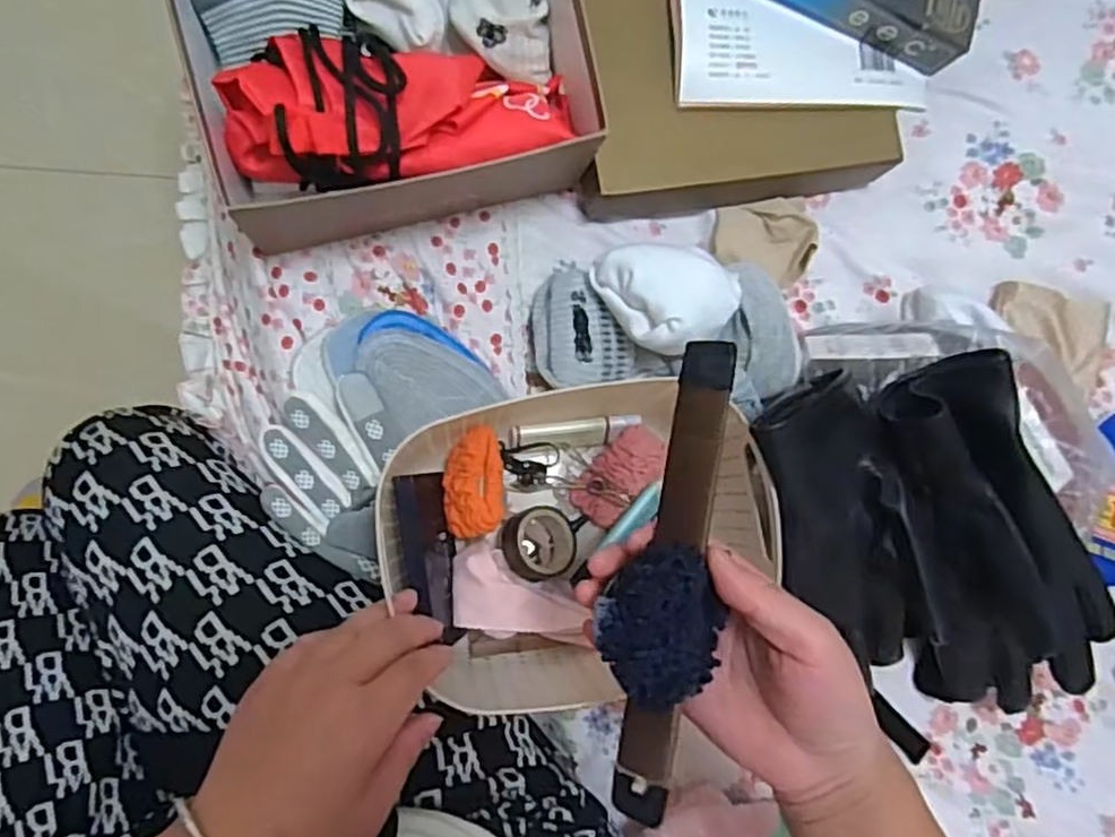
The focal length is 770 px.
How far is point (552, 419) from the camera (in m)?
0.400
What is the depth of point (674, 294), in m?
0.450
